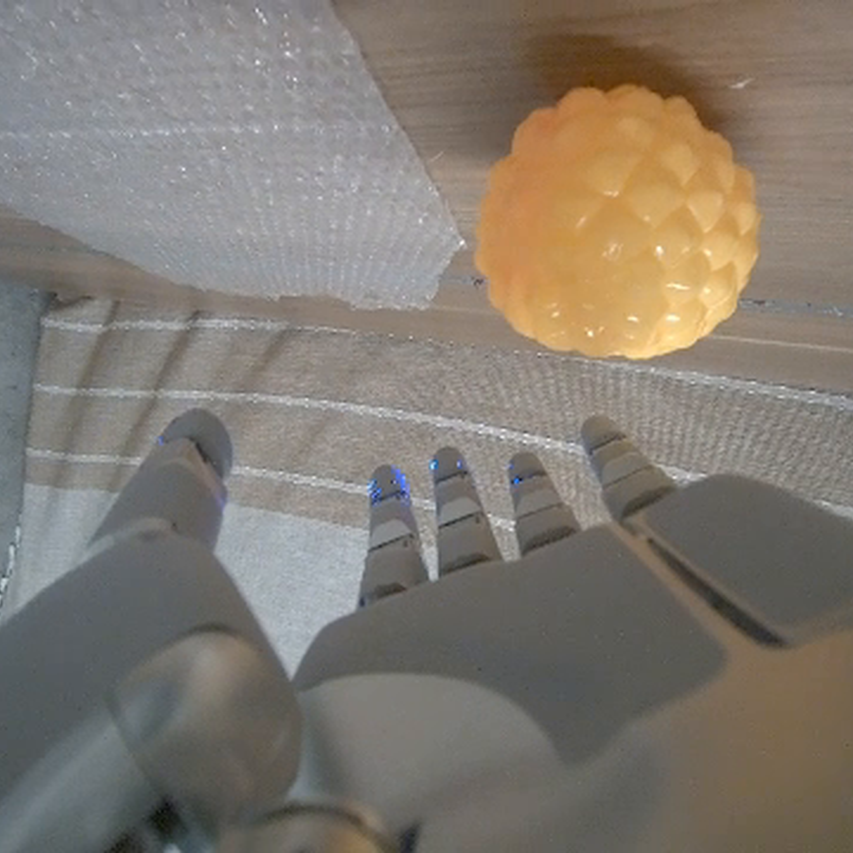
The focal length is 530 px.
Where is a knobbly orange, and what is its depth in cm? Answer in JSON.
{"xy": [617, 223], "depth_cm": 15.9}
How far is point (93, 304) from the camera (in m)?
0.94
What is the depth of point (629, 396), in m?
0.66
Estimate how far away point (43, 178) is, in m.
0.38
